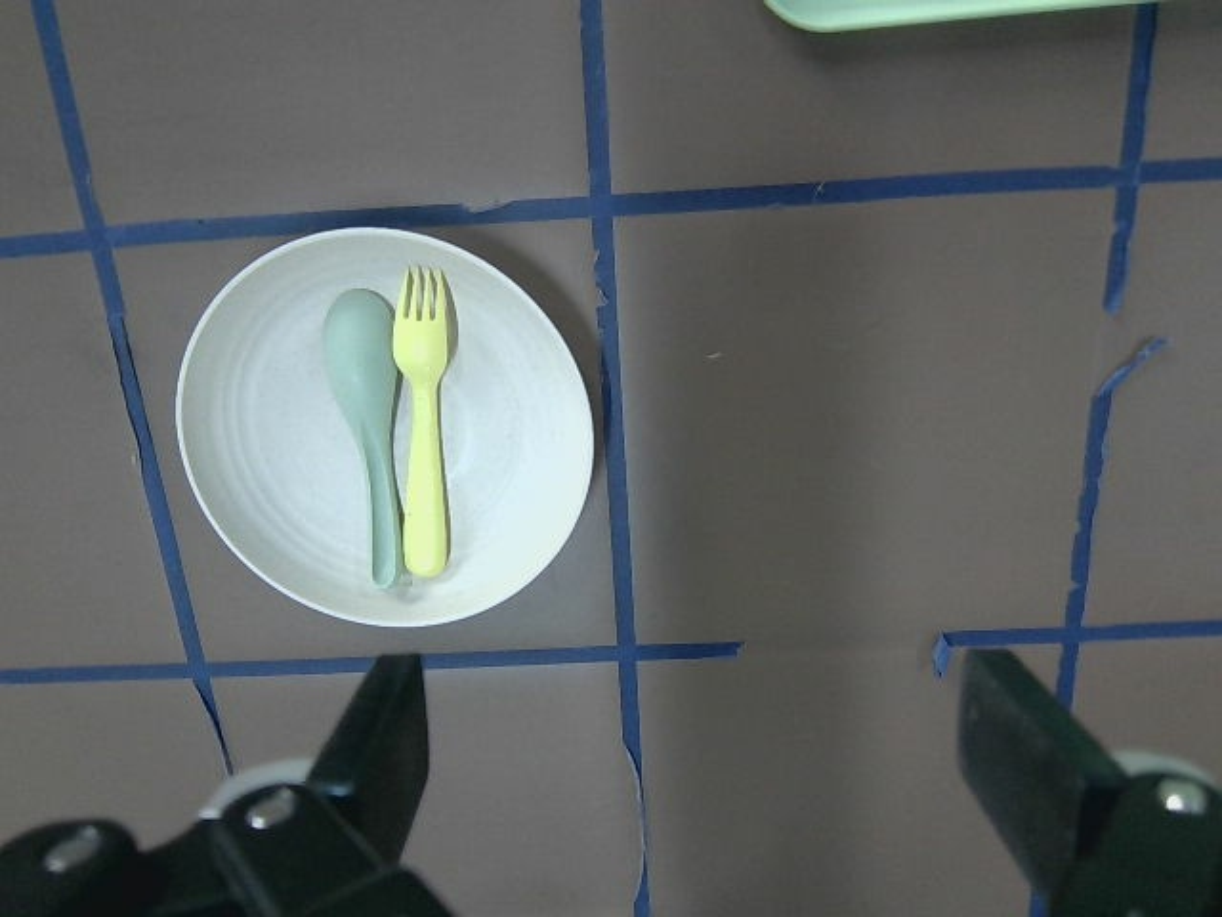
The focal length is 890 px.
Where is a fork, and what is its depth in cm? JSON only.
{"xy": [422, 314], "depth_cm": 41.6}
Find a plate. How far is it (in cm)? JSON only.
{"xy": [264, 440], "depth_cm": 44.7}
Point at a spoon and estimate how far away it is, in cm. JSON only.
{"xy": [363, 373], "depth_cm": 42.1}
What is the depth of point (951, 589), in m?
0.47
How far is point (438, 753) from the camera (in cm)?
51.3
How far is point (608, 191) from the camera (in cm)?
41.2
